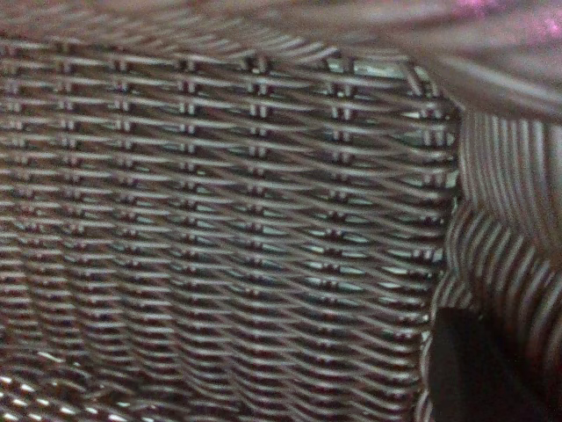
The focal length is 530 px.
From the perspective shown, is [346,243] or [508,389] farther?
[346,243]

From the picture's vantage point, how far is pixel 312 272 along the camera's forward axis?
0.584 ft

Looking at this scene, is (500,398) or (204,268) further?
(204,268)

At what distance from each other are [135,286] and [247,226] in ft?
0.184

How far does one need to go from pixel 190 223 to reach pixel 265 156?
0.039 meters

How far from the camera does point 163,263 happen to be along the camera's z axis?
0.645 ft

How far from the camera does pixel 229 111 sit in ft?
0.546

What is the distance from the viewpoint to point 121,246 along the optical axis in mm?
200

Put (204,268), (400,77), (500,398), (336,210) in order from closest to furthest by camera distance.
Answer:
1. (500,398)
2. (400,77)
3. (336,210)
4. (204,268)

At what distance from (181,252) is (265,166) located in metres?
0.047

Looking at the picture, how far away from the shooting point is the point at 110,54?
17.2 cm

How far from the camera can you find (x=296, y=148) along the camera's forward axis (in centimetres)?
16.4

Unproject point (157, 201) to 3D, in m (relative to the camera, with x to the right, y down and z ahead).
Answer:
(-0.042, -0.005, 0.188)

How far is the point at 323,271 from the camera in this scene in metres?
0.176

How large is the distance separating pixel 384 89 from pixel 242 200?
58mm

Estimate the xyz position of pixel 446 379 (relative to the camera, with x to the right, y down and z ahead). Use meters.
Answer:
(0.034, 0.033, 0.109)

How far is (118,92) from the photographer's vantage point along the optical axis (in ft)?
0.577

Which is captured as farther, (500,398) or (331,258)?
(331,258)

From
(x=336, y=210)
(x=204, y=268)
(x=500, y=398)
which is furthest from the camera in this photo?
(x=204, y=268)

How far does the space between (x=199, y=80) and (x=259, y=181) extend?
0.036 metres

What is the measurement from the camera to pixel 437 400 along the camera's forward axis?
11.8cm

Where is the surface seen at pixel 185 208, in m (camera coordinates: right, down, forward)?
(-0.031, -0.002, 0.185)
